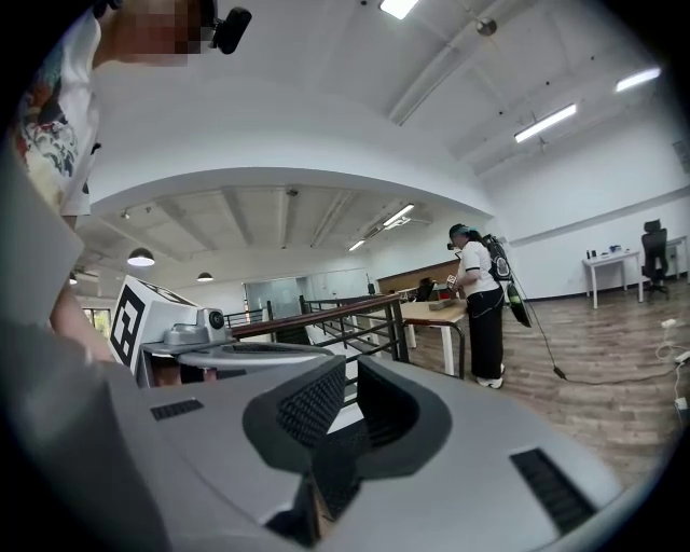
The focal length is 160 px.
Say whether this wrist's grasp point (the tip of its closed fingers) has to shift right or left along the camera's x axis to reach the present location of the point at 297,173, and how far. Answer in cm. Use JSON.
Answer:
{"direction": "left", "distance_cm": 40.4}

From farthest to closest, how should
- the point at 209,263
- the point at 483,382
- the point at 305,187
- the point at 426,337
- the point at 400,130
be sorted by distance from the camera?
the point at 209,263
the point at 305,187
the point at 426,337
the point at 400,130
the point at 483,382

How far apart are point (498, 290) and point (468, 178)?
9.362 feet

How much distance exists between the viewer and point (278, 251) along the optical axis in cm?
643.0

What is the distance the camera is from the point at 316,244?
649.6 centimetres

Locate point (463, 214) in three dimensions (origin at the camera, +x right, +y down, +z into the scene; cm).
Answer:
(316.2, -180.5, 374.6)

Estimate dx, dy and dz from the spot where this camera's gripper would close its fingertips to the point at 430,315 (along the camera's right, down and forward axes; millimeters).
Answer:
(777, 276, 1291)

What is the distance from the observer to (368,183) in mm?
1493

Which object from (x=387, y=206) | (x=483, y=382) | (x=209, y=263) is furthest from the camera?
(x=209, y=263)

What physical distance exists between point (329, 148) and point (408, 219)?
3.531 metres

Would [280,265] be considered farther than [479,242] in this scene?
Yes

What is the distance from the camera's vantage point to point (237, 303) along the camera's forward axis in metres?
5.924

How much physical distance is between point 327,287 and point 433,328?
433.7 centimetres

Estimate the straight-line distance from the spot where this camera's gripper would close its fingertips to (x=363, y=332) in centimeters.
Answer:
119.5

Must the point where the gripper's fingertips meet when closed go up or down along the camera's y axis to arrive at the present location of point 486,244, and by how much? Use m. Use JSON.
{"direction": "up", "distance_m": 0.358}

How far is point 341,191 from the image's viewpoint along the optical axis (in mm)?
3650

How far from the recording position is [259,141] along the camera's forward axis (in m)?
1.012

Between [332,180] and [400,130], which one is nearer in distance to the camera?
[332,180]

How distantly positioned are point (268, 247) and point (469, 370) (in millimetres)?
7076

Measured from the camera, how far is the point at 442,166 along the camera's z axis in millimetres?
2128

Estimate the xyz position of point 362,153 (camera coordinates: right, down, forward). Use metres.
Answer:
(0.157, -1.299, 1.430)

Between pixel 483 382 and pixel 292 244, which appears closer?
pixel 483 382

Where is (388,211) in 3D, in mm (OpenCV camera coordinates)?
(1261, -2084, 4704)

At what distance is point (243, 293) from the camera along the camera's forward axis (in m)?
6.063

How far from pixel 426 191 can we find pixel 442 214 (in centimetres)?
331.3

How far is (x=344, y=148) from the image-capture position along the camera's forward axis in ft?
4.413

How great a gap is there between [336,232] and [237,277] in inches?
170.19
